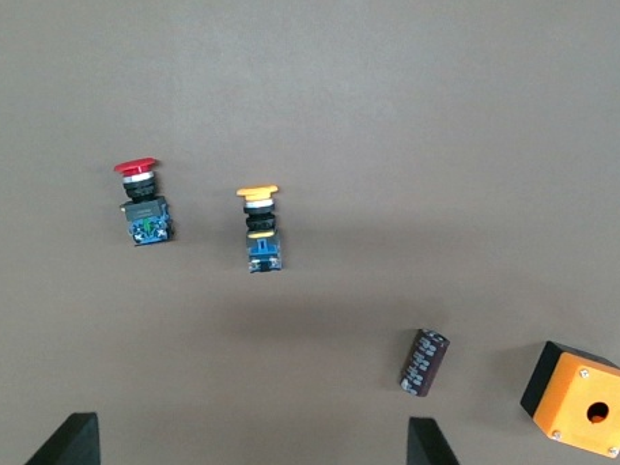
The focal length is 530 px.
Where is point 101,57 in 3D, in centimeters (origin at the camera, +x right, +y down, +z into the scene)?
(-19.4, -16.3, 48.3)

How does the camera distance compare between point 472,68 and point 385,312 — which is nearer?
point 472,68

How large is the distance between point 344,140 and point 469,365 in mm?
266

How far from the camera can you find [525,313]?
1.778 ft

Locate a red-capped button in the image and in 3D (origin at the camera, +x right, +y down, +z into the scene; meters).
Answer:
(139, 203), at (-0.159, -0.027, 0.484)

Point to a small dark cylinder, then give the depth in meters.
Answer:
(426,360), 0.517 meters

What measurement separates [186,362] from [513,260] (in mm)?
347

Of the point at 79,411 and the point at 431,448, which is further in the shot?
the point at 79,411

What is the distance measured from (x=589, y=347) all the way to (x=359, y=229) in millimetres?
273

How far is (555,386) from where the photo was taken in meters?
0.510

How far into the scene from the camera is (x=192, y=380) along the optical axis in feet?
1.779

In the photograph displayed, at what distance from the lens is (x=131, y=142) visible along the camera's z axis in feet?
1.632

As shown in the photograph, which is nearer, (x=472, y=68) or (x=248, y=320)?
(x=472, y=68)

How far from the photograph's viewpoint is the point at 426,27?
489 mm

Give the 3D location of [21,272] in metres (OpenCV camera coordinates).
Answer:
(-0.290, 0.040, 0.516)

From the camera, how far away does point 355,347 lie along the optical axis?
542mm

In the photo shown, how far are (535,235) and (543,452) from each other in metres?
0.240

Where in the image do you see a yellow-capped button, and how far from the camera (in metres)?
(259, 229), 0.490 metres

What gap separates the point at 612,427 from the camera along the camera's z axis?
49.8 cm

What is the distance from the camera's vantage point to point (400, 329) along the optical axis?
1.773 feet
